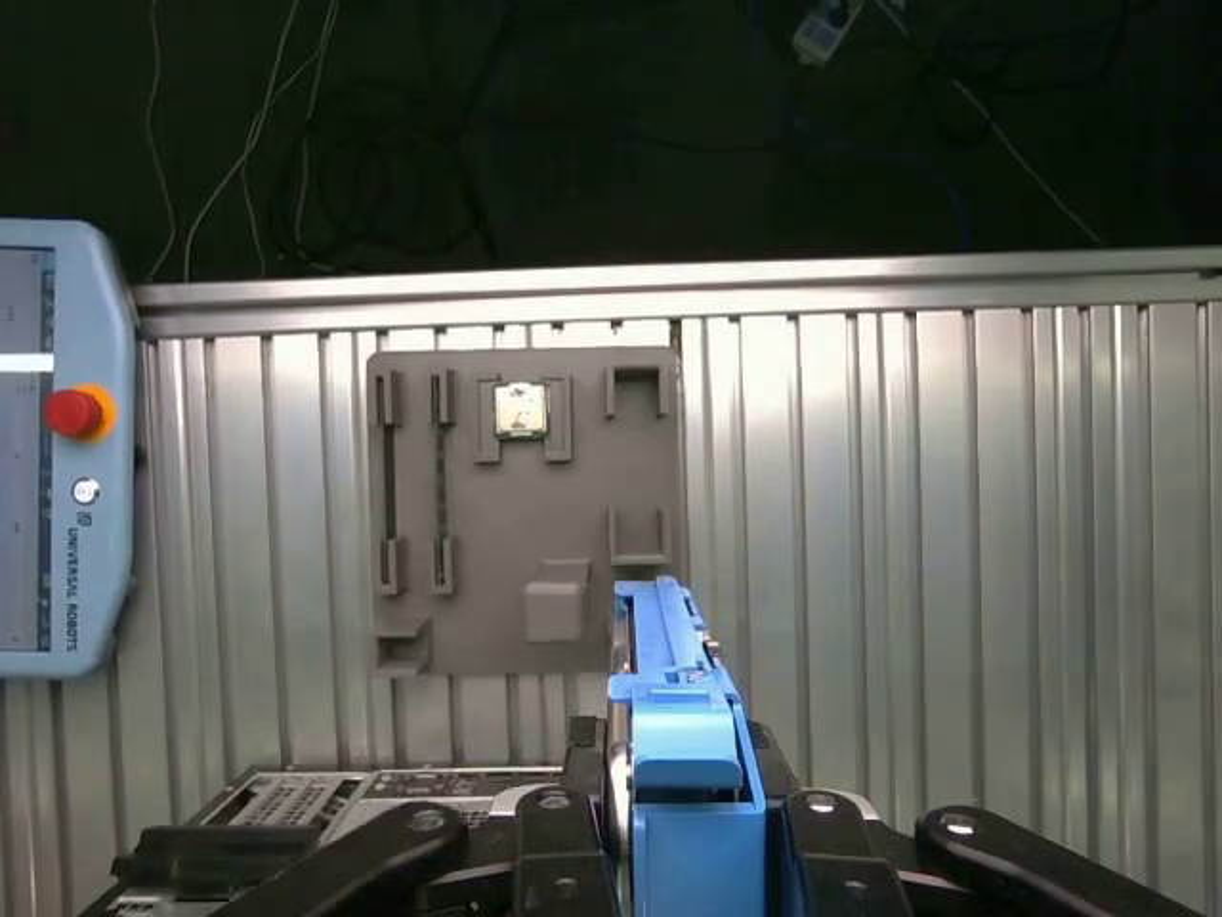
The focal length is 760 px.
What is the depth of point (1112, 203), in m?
1.341
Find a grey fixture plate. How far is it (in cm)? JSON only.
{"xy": [524, 505], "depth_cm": 50.6}
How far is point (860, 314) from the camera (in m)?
0.510
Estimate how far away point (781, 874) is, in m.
0.107
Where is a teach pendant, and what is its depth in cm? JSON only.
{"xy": [48, 459], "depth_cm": 48.1}
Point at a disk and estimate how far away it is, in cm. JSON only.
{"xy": [669, 738], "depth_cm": 11.7}
